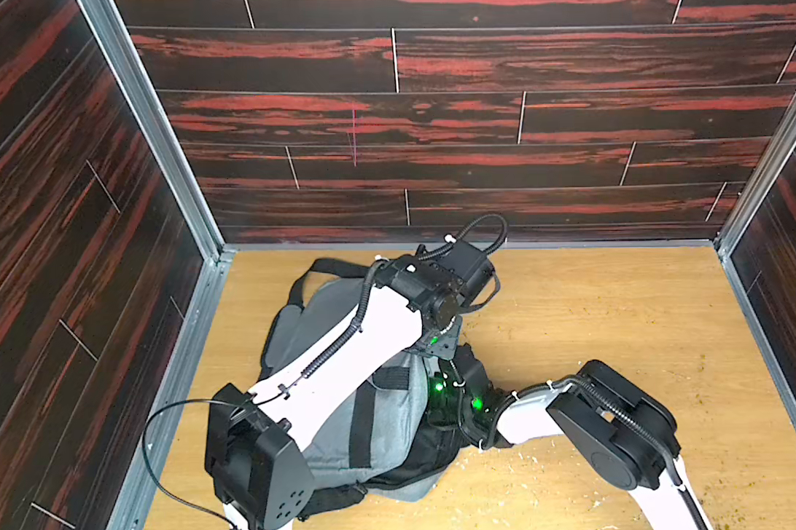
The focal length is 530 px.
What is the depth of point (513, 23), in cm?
85.9
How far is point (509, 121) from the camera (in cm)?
99.5
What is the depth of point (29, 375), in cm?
71.7
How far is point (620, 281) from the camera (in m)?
1.165
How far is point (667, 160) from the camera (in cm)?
107.8
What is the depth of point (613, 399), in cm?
61.5
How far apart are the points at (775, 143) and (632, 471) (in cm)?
79.1
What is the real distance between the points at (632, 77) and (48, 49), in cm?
90.5
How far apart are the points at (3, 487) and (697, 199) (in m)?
1.293
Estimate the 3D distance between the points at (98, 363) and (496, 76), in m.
0.813
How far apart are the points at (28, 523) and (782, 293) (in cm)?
130.4
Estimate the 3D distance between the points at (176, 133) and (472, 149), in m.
0.573
